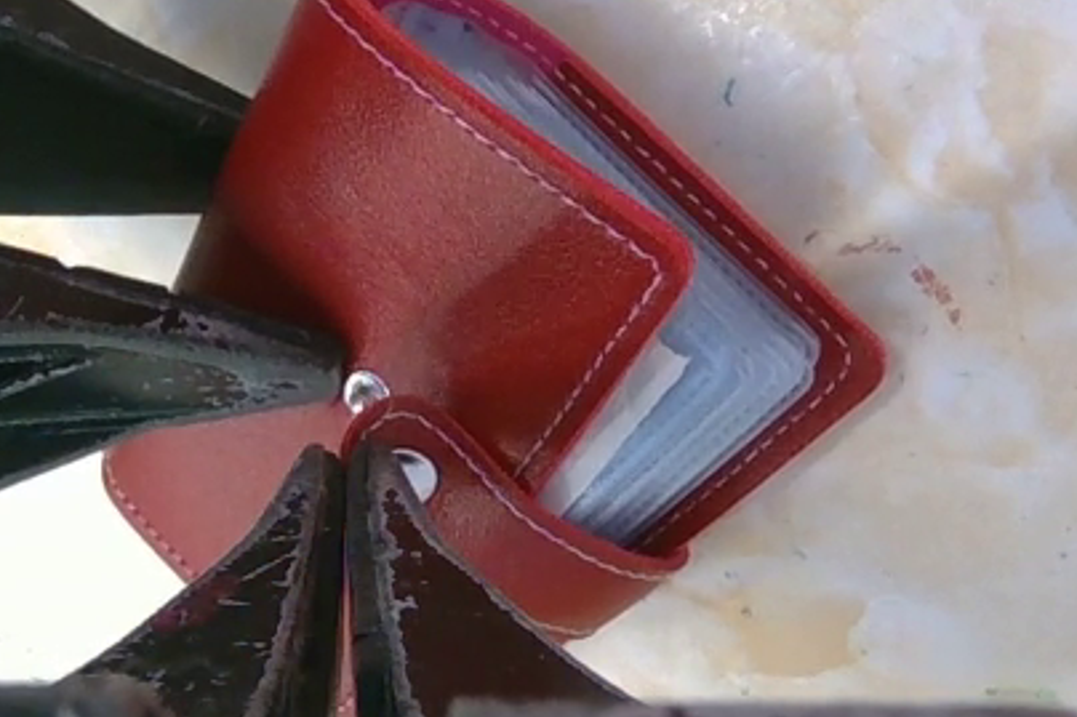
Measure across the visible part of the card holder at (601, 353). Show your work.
Real span ≈ 8.5 cm
Opposite edges: (201, 224), (769, 475)
Span in the image = √((769 − 201)² + (475 − 224)²) = 621 px
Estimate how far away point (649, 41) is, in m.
0.15
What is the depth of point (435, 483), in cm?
15.2
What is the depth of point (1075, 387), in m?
0.13
